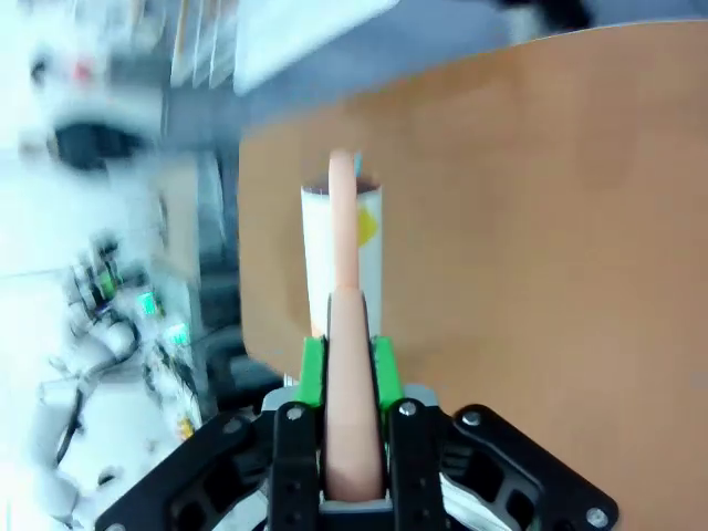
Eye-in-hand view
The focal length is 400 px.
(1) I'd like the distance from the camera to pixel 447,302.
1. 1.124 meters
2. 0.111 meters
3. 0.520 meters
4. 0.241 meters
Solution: 3
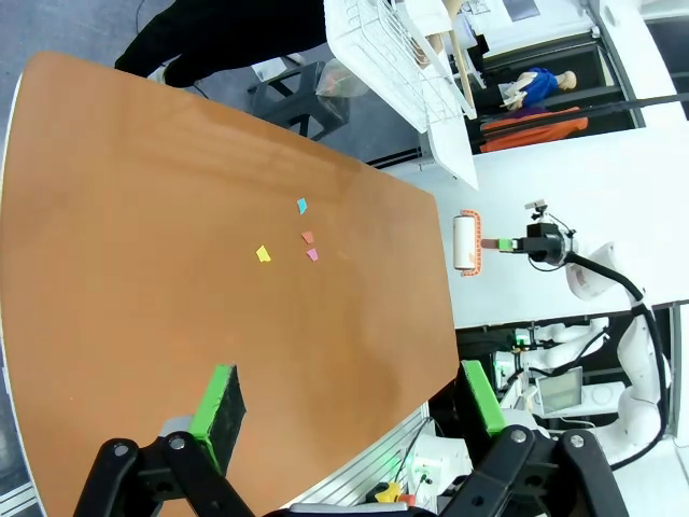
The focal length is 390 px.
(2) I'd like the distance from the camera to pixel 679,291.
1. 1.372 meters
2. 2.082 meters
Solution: 1
